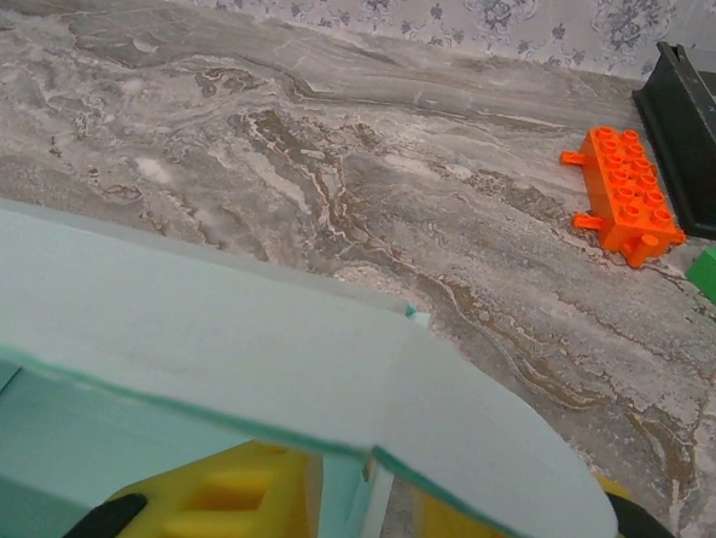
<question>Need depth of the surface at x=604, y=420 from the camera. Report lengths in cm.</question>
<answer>Roughly 18.9 centimetres</answer>
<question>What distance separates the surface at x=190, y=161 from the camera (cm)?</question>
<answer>Roughly 28.9 centimetres</answer>
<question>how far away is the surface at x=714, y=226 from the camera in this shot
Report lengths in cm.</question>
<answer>Roughly 26.5 centimetres</answer>
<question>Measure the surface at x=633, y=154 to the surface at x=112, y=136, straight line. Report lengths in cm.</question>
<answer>Roughly 32.8 centimetres</answer>
